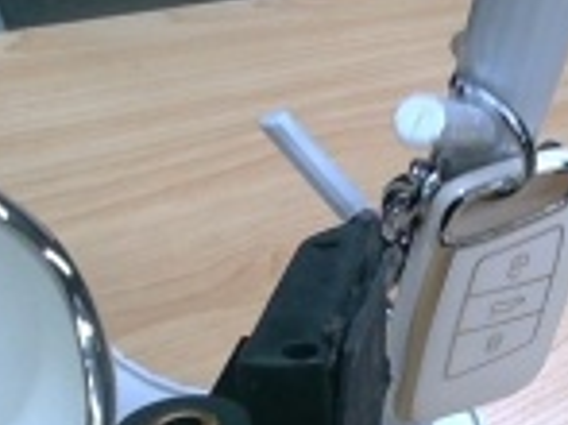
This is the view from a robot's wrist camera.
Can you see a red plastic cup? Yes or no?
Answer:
no
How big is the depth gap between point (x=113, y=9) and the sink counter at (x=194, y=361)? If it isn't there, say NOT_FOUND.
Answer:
NOT_FOUND
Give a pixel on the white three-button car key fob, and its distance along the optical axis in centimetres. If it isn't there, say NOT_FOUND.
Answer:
(x=496, y=299), 16.6 cm
